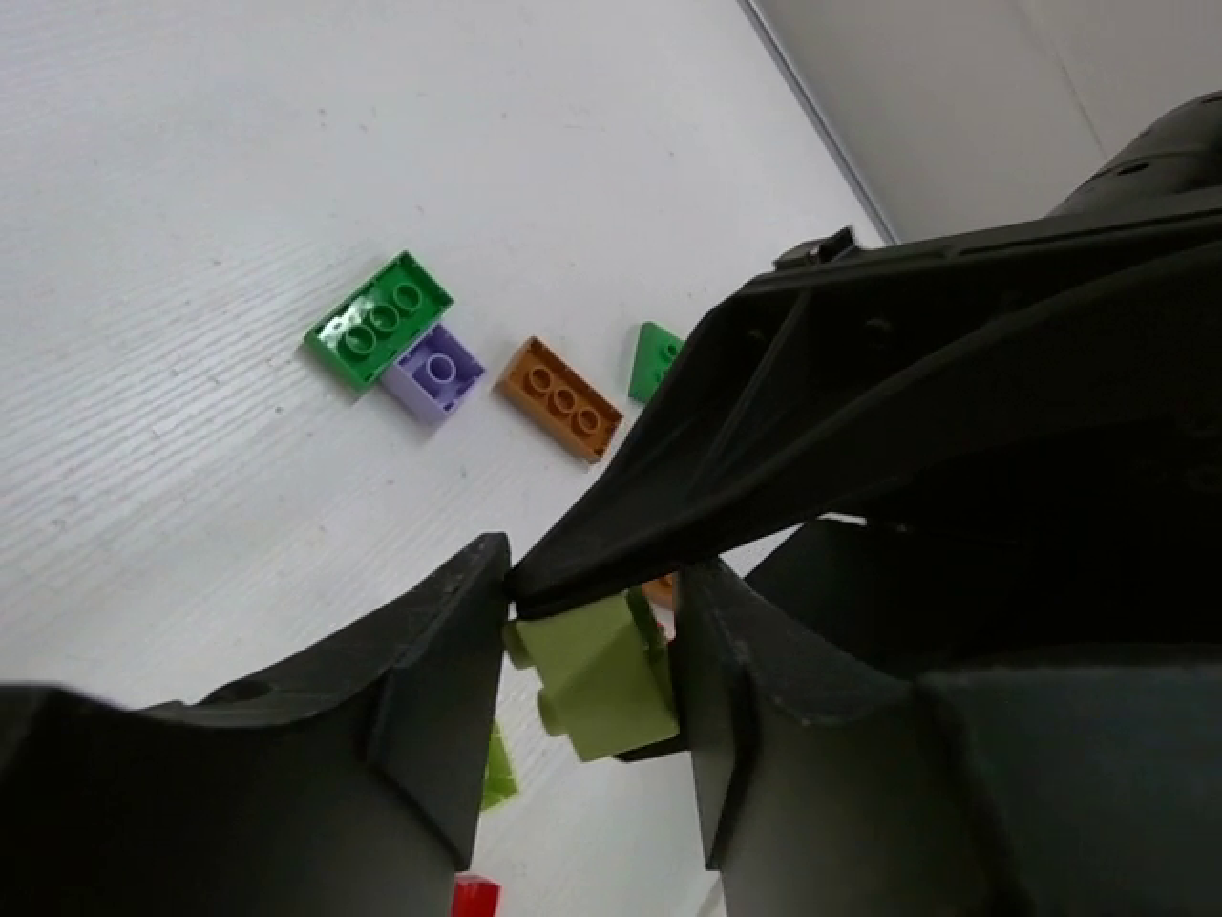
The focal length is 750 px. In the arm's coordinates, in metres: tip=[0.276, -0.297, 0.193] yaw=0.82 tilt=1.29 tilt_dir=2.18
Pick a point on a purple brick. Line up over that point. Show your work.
Purple brick: at (434, 373)
Where the gripper would land: (587, 550)
Offset right in the image ~ 0.028 m (measured in the arm's xy plane; from this camera angle, the point appears left of the landing spot)
Offset up in the image ~ 0.114 m
Image right, in the arm's axes = (cos(yaw), sin(yaw)) = (cos(0.82), sin(0.82)) = (0.682, 0.731)
Image up, in the arm's axes = (-sin(yaw), cos(yaw)) = (-0.731, 0.682)
Move = offset right * image right + offset up * image up = 0.028 * (0.682, 0.731) + 0.114 * (-0.731, 0.682) = (-0.064, 0.098) m
Goal = tip + move = (0.276, -0.297) + (-0.064, 0.098) = (0.212, -0.199) m
Distance to move = sqrt((-0.064)**2 + 0.098**2) = 0.117 m
Lined up to begin with (within 0.02 m)? 0.117 >= 0.02, so no
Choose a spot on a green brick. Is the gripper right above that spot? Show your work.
Green brick: at (358, 339)
Where the gripper would land: (587, 550)
Offset right in the image ~ -0.005 m
Offset up in the image ~ 0.123 m
Image right, in the arm's axes = (cos(yaw), sin(yaw)) = (cos(0.82), sin(0.82)) = (0.682, 0.731)
Image up, in the arm's axes = (-sin(yaw), cos(yaw)) = (-0.731, 0.682)
Move = offset right * image right + offset up * image up = -0.005 * (0.682, 0.731) + 0.123 * (-0.731, 0.682) = (-0.093, 0.080) m
Goal = tip + move = (0.276, -0.297) + (-0.093, 0.080) = (0.183, -0.217) m
Distance to move = sqrt((-0.093)**2 + 0.080**2) = 0.123 m
Lined up (within 0.02 m)? 0.123 >= 0.02, so no
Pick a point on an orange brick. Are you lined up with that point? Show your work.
Orange brick: at (541, 383)
Where the gripper would land: (587, 550)
Offset right in the image ~ 0.086 m (measured in the arm's xy plane; from this camera angle, the point appears left of the landing spot)
Offset up in the image ~ 0.127 m
Image right, in the arm's axes = (cos(yaw), sin(yaw)) = (cos(0.82), sin(0.82)) = (0.682, 0.731)
Image up, in the arm's axes = (-sin(yaw), cos(yaw)) = (-0.731, 0.682)
Move = offset right * image right + offset up * image up = 0.086 * (0.682, 0.731) + 0.127 * (-0.731, 0.682) = (-0.034, 0.149) m
Goal = tip + move = (0.276, -0.297) + (-0.034, 0.149) = (0.242, -0.148) m
Distance to move = sqrt((-0.034)**2 + 0.149**2) = 0.153 m
Lined up (within 0.02 m)? 0.153 >= 0.02, so no
